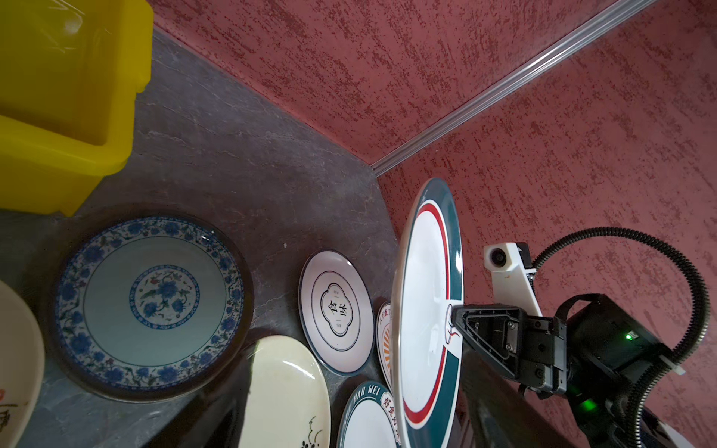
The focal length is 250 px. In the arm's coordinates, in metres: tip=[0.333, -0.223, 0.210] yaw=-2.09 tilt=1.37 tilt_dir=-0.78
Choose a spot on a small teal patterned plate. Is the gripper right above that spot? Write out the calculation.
Small teal patterned plate: at (148, 313)
Going straight down, the gripper lands at: (131, 429)
Error right in the image ~ -0.029 m (measured in the arm's xy plane; from this camera angle, the point appears right of the landing spot)
Error up in the image ~ 0.070 m
Image right, in the arm's axes = (cos(yaw), sin(yaw)) = (cos(-2.09), sin(-2.09)) = (-0.496, -0.868)
Image up, in the arm's axes = (-sin(yaw), cos(yaw)) = (0.868, -0.496)
Move = error right * image right + error up * image up = -0.029 * (-0.496, -0.868) + 0.070 * (0.868, -0.496) = (0.075, -0.010) m
New position = tip + move = (0.333, -0.223) + (0.075, -0.010) = (0.408, -0.233) m
Distance to move = sqrt(0.075**2 + (-0.010)**2) = 0.076 m
Lined up (within 0.02 m)? 0.076 >= 0.02, so no
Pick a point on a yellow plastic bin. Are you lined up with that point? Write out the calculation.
Yellow plastic bin: at (75, 47)
Going straight down, the gripper lands at: (131, 429)
Error right in the image ~ -0.195 m
Error up in the image ~ 0.250 m
Image right, in the arm's axes = (cos(yaw), sin(yaw)) = (cos(-2.09), sin(-2.09)) = (-0.496, -0.868)
Image up, in the arm's axes = (-sin(yaw), cos(yaw)) = (0.868, -0.496)
Move = error right * image right + error up * image up = -0.195 * (-0.496, -0.868) + 0.250 * (0.868, -0.496) = (0.314, 0.045) m
New position = tip + move = (0.333, -0.223) + (0.314, 0.045) = (0.647, -0.178) m
Distance to move = sqrt(0.314**2 + 0.045**2) = 0.317 m
Lined up (within 0.02 m)? 0.317 >= 0.02, so no
